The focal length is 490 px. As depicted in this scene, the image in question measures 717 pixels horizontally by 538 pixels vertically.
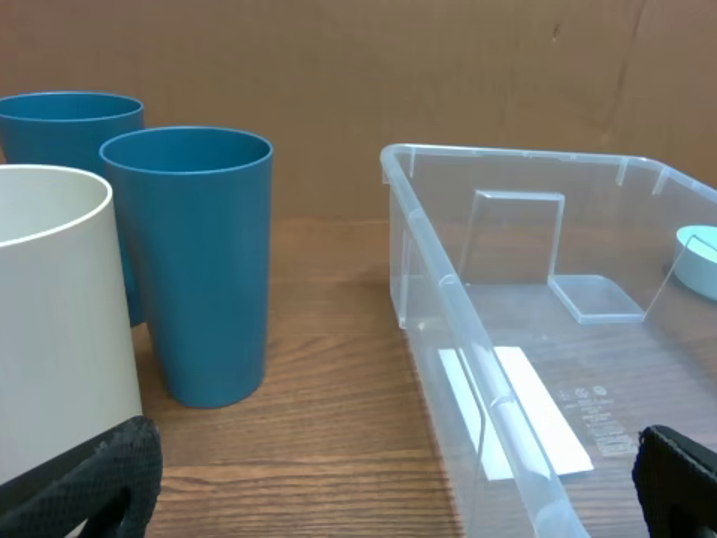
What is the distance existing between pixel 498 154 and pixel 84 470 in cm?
40.5

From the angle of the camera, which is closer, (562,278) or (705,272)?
(705,272)

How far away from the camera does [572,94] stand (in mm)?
565

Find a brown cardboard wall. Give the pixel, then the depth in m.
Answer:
(369, 75), 0.545 m

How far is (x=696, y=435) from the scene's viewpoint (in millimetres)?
315

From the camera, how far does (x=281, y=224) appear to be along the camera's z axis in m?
0.602

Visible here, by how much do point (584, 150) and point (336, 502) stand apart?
53.0 centimetres

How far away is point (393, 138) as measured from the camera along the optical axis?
1.907 feet

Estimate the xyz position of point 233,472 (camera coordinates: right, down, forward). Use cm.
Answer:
(-7.2, 11.9, 28.9)

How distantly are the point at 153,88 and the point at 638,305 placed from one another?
21.88 inches

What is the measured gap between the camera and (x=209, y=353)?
309 millimetres

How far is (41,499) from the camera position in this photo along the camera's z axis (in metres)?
0.069

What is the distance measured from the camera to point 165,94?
1.797 ft

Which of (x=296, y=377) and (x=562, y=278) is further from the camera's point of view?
(x=562, y=278)

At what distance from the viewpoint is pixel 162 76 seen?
21.22 inches

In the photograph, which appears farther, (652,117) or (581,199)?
(652,117)

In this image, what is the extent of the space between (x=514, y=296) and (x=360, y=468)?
24.7 centimetres

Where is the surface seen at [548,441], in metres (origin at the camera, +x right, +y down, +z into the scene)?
(0.124, 0.112, 0.304)
